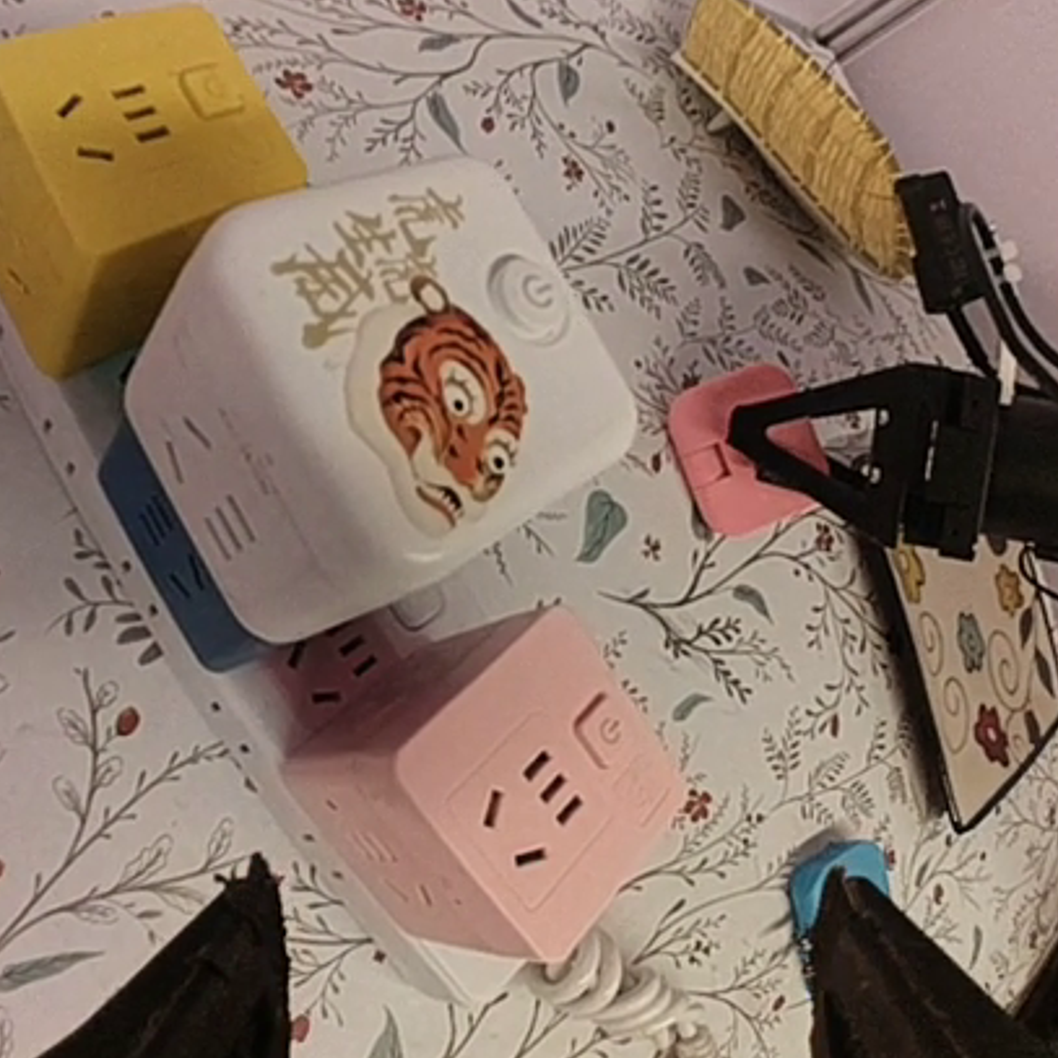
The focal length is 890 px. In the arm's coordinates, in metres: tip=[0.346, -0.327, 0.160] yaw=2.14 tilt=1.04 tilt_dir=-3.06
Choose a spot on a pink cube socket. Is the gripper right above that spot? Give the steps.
Pink cube socket: at (479, 804)
Spot straight below the gripper: (183, 863)
Error right in the picture ≈ 0.033 m
Error up in the picture ≈ 0.018 m
Picture right, in the arm's axes = (cos(yaw), sin(yaw)) = (cos(2.14), sin(2.14)) = (-0.539, 0.842)
Picture up, in the arm's axes = (-sin(yaw), cos(yaw)) = (-0.842, -0.539)
Move = error right × picture right + error up × picture up = 0.033 × (-0.539, 0.842) + 0.018 × (-0.842, -0.539) = (-0.033, 0.018) m
Target = tip + move = (0.346, -0.327) + (-0.033, 0.018) = (0.313, -0.309) m
Distance to move = √((-0.033)² + 0.018²) = 0.038 m
Lined up (within 0.02 m)? 0.038 ≥ 0.02, so no
